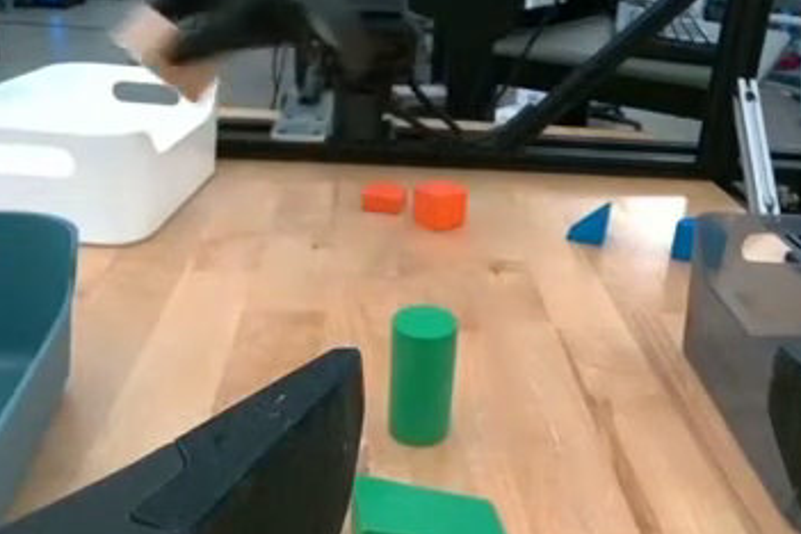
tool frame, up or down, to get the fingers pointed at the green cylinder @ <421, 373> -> Down
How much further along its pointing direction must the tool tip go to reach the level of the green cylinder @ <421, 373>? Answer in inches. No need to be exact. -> Around 8 in
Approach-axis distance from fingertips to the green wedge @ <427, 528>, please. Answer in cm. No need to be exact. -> Around 13 cm
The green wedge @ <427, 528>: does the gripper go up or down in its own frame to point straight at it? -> Down
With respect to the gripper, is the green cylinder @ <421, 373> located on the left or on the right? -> Left
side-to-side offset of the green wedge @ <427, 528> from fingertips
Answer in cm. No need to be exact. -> Left 4 cm
